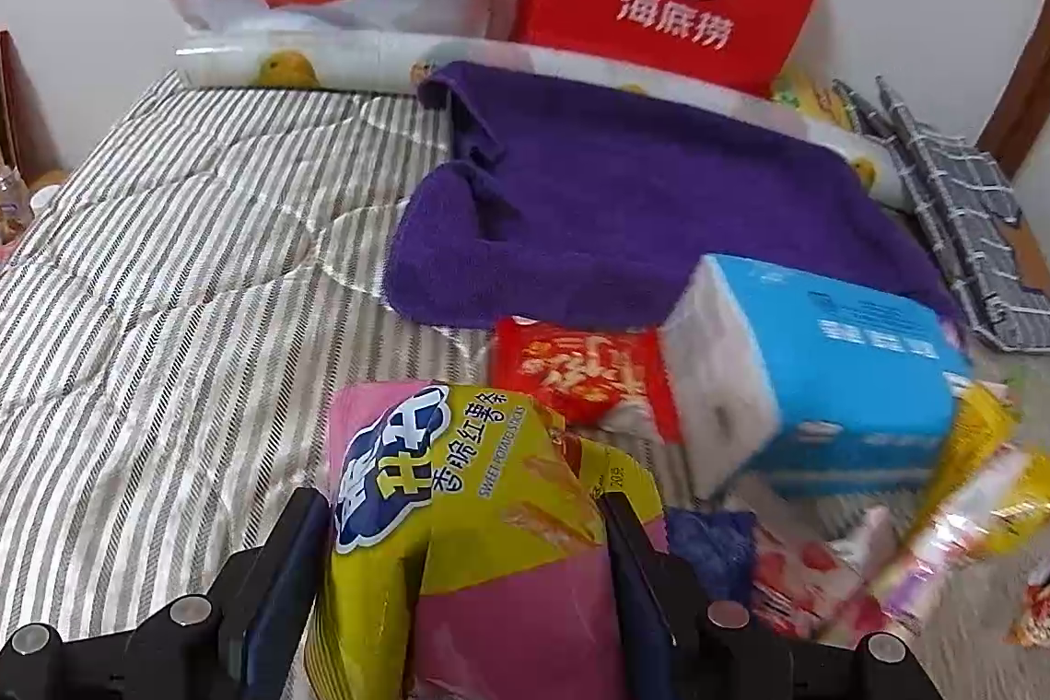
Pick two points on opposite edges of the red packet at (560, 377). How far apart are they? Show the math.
Physical size ≈ 7.0 cm
Opposite edges: (492, 372), (668, 386)
Size in pixels = √((668 - 492)² + (386 - 372)²) = 177 px
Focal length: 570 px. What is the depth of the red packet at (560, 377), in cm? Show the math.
Distance from the camera = focal length × physical size / size in pixels = 570 × 7.0 / 177 = 22.5 cm
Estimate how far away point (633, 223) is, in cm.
30.8
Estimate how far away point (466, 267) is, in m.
0.223
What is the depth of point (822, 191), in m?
0.379
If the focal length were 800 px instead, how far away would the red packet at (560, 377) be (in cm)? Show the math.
Distance from the camera = focal length × physical size / size in pixels = 800 × 7.0 / 177 = 31.6 cm
